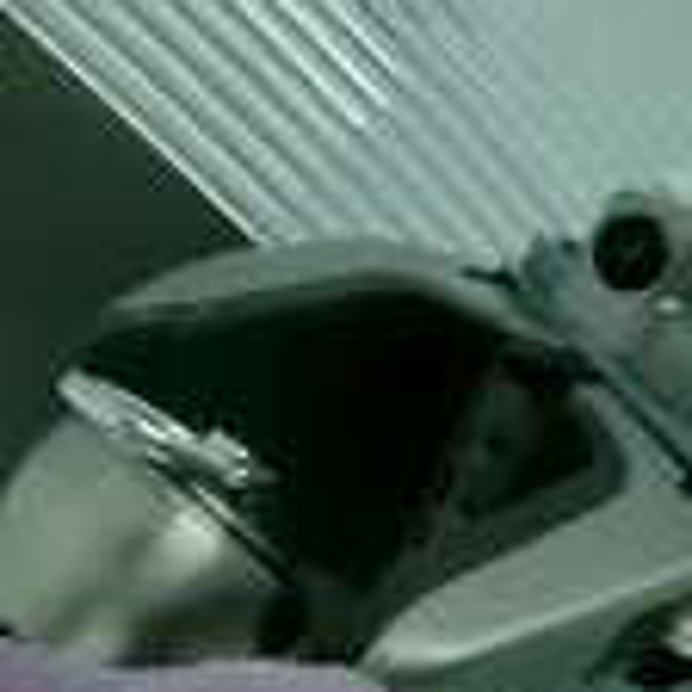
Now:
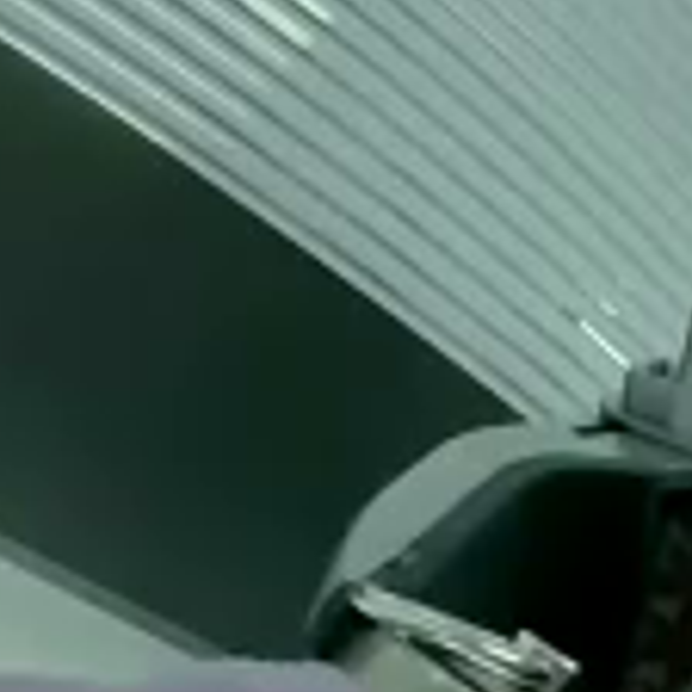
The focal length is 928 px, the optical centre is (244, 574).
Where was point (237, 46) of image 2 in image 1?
[259, 80]
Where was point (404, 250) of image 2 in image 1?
hidden
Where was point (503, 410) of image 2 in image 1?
hidden
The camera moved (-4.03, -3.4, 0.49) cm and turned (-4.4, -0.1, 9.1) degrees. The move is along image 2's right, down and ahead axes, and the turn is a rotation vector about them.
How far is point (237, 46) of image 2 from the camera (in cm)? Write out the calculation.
In image 1: (259, 80)
Lens distortion: too large to triangulate
Depth ≈ 53.9 cm
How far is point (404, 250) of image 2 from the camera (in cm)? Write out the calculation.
In image 1: hidden, so can't triangulate
Depth ≈ 61.0 cm
